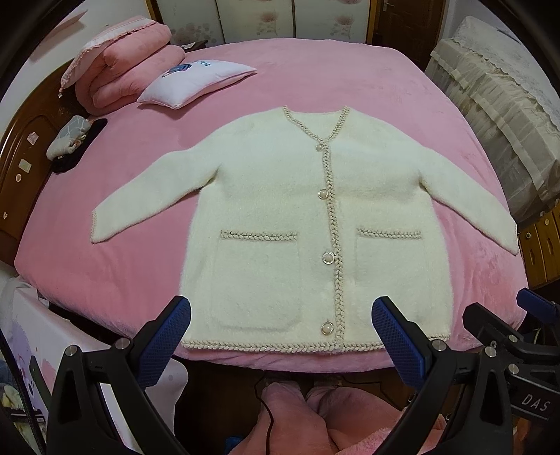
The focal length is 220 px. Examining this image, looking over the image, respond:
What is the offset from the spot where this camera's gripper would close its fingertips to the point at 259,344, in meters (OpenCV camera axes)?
(-0.031, 0.146, 0.200)

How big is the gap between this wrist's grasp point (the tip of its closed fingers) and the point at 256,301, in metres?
0.241

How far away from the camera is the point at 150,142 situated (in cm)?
58.1

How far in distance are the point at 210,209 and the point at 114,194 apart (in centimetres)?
33.7

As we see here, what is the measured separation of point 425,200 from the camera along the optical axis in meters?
0.405

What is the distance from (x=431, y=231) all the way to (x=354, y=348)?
11.18 inches

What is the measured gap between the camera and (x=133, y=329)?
350 millimetres

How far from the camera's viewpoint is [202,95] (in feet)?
2.214

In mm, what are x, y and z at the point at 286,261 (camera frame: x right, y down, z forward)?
(13, 43, 381)

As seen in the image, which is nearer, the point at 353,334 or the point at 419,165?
the point at 353,334

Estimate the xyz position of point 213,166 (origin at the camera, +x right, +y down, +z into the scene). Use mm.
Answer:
(-156, -171, 487)

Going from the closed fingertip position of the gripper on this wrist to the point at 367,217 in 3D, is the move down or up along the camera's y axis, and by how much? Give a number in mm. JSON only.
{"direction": "up", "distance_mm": 73}

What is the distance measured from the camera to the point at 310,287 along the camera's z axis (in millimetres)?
358

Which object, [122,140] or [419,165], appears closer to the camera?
[419,165]

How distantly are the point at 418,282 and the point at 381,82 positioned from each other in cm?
81.0

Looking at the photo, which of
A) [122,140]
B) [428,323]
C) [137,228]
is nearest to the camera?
[428,323]

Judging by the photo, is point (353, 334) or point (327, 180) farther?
point (327, 180)

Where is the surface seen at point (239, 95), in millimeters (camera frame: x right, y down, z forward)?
(-139, -507, 649)

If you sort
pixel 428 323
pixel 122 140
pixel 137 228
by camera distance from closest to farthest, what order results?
pixel 428 323 < pixel 137 228 < pixel 122 140

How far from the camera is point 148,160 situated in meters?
0.543

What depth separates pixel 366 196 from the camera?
0.421m

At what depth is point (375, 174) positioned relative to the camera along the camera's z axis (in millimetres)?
443

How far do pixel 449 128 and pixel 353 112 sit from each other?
38.7cm

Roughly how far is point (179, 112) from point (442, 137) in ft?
2.997

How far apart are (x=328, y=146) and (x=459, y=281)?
430 mm

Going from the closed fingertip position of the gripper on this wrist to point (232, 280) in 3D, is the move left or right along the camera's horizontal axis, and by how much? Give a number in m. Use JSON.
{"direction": "left", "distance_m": 0.082}

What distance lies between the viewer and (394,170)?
17.44 inches
